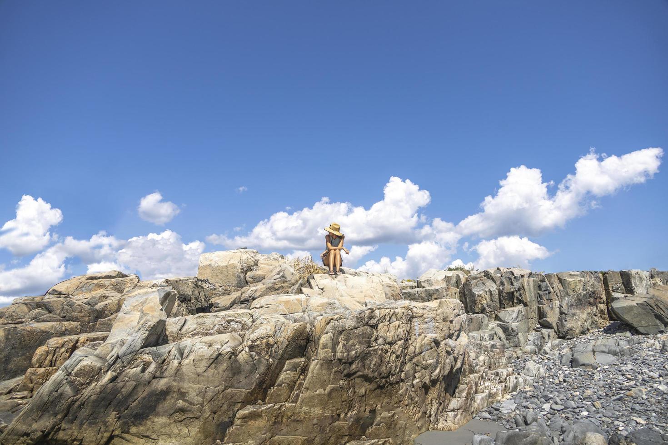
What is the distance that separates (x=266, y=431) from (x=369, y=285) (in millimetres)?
7701

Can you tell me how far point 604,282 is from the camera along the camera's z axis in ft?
82.4

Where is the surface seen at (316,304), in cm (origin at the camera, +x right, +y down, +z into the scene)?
(-65, 306, 1397)

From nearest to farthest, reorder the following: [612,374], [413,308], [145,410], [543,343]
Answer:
1. [145,410]
2. [413,308]
3. [612,374]
4. [543,343]

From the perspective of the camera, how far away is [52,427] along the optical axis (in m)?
9.75

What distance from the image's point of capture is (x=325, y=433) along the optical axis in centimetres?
1073

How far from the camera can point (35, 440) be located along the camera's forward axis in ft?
31.5

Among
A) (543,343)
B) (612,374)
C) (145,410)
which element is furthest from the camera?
(543,343)

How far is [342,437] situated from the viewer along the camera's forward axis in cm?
1086

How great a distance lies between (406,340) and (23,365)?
1361 centimetres

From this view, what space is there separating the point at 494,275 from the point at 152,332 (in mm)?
20432

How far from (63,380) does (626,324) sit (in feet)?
87.9

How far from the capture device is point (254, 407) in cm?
1050

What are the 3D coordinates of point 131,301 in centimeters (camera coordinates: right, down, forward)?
(-682, 267, 1266)

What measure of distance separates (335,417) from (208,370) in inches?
153

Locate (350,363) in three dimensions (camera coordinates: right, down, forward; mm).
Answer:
(482, 4230, 11234)

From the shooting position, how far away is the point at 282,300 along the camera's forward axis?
1404 centimetres

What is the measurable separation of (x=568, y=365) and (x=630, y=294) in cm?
1009

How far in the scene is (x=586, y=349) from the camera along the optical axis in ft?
61.8

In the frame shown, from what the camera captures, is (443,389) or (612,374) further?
(612,374)

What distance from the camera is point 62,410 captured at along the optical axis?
32.4 feet

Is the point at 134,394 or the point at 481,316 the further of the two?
the point at 481,316
